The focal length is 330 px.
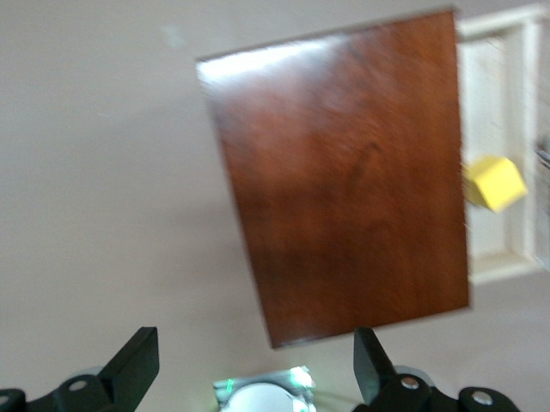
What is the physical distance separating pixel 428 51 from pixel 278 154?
18.0cm

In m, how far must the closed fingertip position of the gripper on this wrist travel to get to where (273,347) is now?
0.274

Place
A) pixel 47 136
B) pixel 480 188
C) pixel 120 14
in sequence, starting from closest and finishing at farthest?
pixel 480 188 < pixel 120 14 < pixel 47 136

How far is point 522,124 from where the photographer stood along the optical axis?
1.360ft

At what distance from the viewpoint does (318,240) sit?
377 millimetres

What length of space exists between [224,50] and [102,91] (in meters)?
0.202

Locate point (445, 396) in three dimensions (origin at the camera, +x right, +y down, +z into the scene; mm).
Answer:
(53, 58, 103)

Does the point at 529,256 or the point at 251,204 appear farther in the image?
the point at 529,256

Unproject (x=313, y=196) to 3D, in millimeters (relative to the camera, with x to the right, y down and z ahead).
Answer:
(39, -14, 363)

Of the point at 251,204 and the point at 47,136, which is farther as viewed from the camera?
the point at 47,136

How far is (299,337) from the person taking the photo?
16.20 inches

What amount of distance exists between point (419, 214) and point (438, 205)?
0.90 inches

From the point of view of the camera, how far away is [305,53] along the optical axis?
32.4 cm

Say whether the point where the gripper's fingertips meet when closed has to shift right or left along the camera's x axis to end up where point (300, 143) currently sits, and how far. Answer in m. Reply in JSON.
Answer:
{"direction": "right", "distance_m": 0.034}

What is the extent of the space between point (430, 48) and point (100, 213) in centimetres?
54.3

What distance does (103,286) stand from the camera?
60.7cm

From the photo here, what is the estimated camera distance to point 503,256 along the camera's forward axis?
0.472 metres

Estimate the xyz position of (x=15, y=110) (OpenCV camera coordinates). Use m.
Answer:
(-0.413, -0.156, 0.519)

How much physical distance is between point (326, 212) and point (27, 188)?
508 mm

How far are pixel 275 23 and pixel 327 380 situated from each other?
2.207 ft

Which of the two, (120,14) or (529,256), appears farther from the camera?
(120,14)

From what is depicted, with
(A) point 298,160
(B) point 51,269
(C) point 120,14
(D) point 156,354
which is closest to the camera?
(D) point 156,354

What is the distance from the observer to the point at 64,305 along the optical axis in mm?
613

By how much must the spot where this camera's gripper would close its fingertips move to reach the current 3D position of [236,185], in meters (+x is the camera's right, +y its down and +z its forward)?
(-0.033, -0.088, 0.192)

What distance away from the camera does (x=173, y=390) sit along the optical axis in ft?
2.218

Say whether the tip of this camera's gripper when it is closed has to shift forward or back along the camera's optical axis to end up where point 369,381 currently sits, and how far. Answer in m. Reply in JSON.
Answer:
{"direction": "back", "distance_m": 0.042}

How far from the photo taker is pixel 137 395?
128 millimetres
